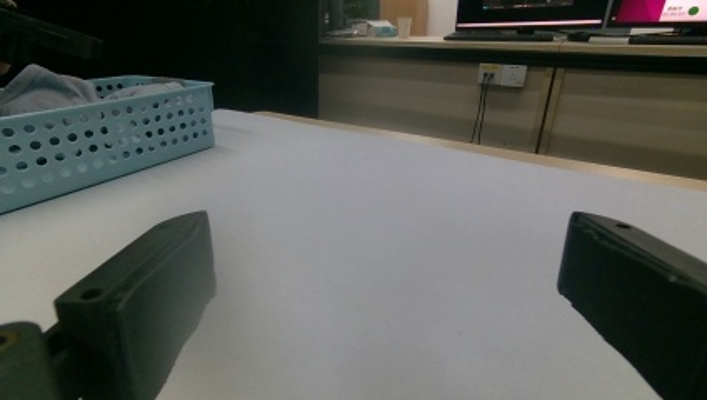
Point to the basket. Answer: (107, 142)
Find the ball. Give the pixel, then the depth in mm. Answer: Not in view.
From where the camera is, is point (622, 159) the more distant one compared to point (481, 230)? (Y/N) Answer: Y.
